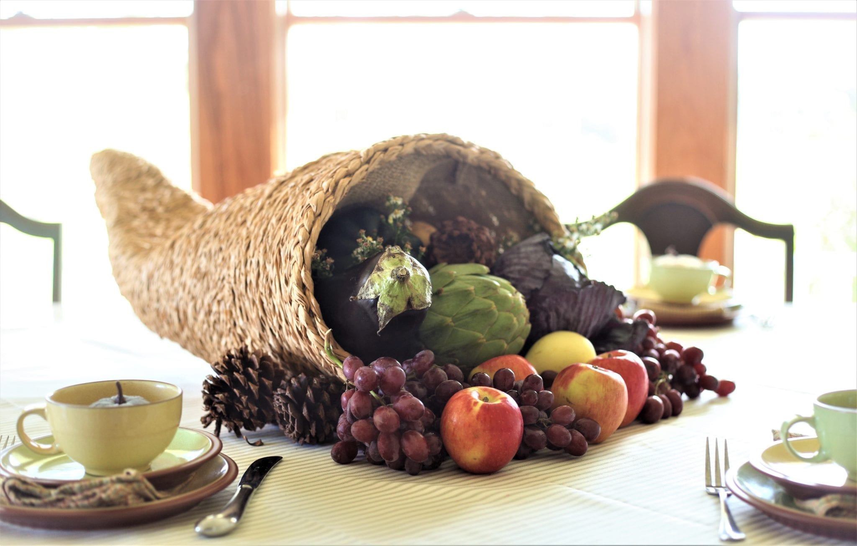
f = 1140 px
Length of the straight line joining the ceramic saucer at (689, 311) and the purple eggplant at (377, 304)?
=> The segment joining the ceramic saucer at (689, 311) and the purple eggplant at (377, 304) has a length of 32.5 in.
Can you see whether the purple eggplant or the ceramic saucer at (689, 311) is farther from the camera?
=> For the purple eggplant versus the ceramic saucer at (689, 311), the deeper object is the ceramic saucer.
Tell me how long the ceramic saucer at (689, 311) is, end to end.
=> The maximum extent of the ceramic saucer at (689, 311) is roughly 6.8 in.
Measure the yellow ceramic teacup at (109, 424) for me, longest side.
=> Measured end to end, the yellow ceramic teacup at (109, 424) is approximately 5.1 in.
